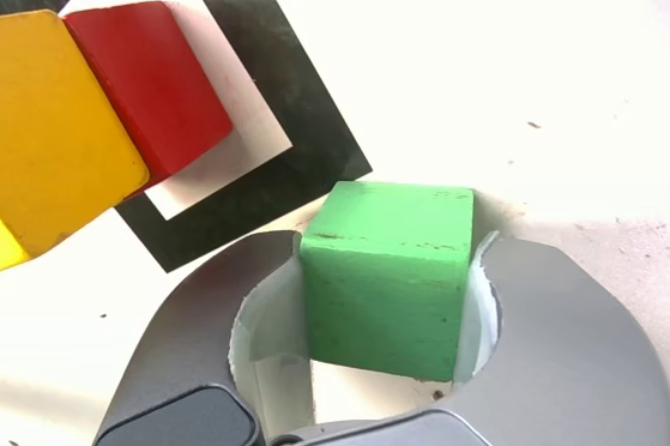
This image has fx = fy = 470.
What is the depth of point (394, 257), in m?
0.105
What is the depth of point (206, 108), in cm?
13.6
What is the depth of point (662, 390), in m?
0.063
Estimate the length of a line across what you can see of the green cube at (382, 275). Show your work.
Real span ≈ 5.4 cm
Endpoints: (368, 369), (396, 184)
Span in the image = √((396 - 368)² + (369 - 184)²) = 187 px
